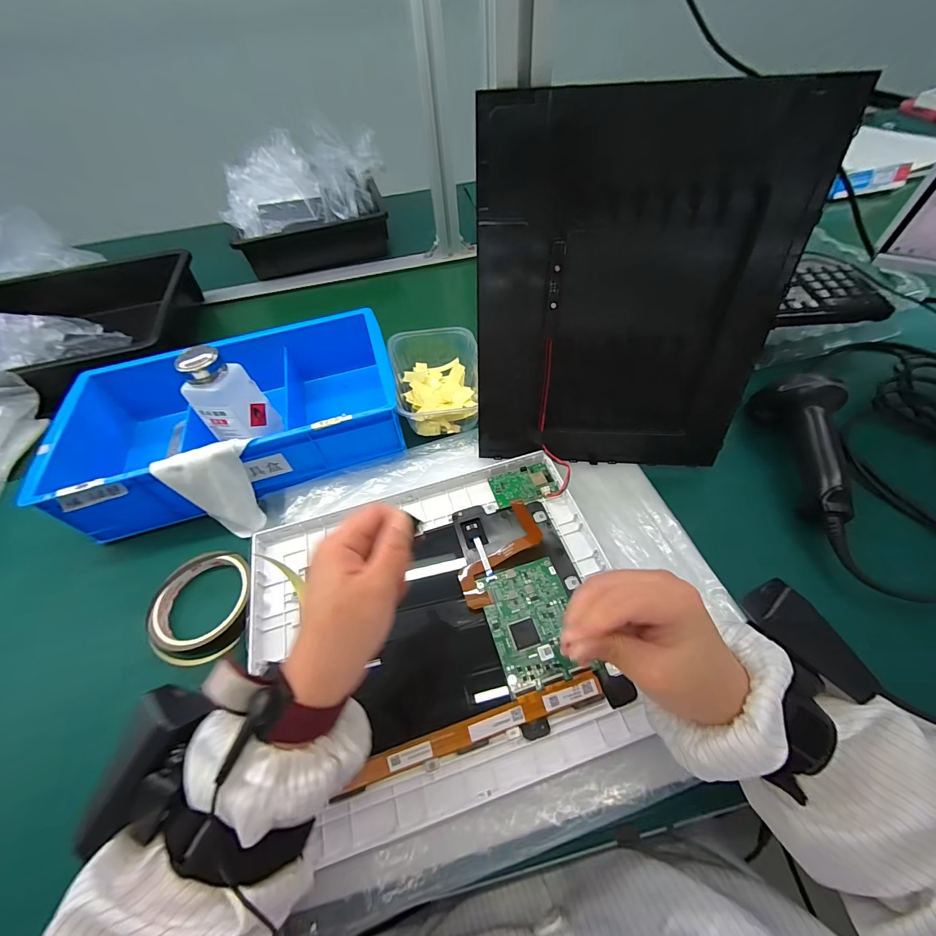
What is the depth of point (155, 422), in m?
0.424
